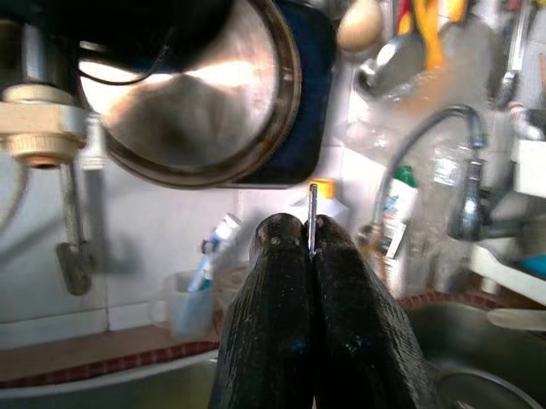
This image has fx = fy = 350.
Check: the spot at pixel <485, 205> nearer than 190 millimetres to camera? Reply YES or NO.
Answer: NO.
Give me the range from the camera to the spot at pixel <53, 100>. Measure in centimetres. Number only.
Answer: 24.3
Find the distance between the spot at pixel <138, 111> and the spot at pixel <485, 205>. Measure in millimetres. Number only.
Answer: 452
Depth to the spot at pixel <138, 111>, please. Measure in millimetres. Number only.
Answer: 387
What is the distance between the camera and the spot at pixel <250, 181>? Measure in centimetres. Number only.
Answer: 49.0
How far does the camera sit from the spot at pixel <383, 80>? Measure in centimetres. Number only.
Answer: 51.2
